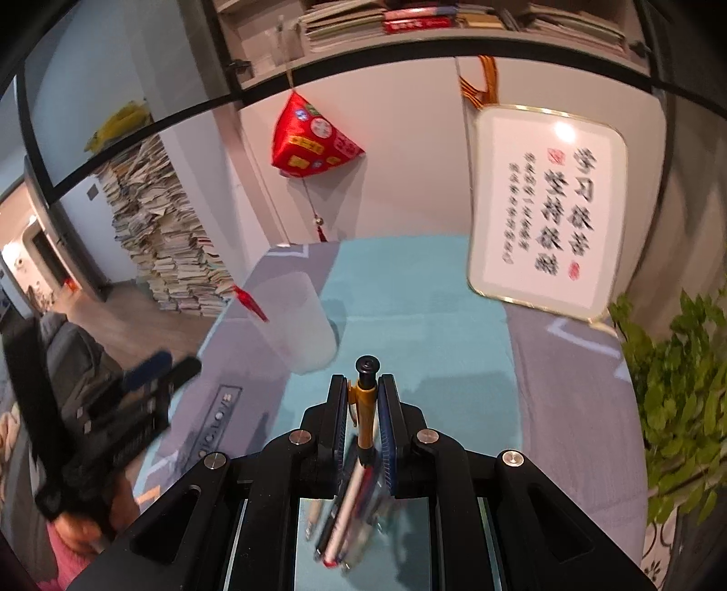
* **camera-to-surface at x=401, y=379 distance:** 28 centimeters
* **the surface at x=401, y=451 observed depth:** 7 centimeters
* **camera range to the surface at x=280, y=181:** 66 centimeters
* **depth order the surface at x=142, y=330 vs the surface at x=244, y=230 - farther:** The surface at x=142, y=330
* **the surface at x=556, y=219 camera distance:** 25 centimeters
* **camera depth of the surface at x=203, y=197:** 67 centimeters
